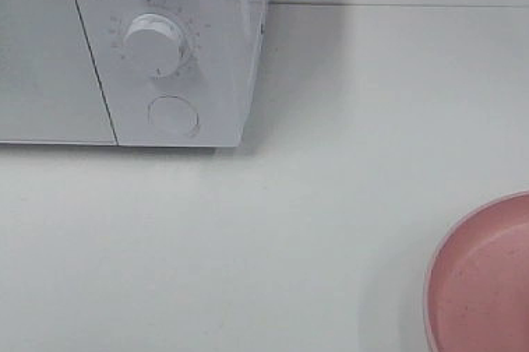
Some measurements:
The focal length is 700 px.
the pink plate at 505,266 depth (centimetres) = 45.0
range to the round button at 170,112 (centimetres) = 50.2
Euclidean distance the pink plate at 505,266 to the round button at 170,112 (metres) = 0.257
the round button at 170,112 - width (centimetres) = 3.4
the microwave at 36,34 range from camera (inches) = 17.8
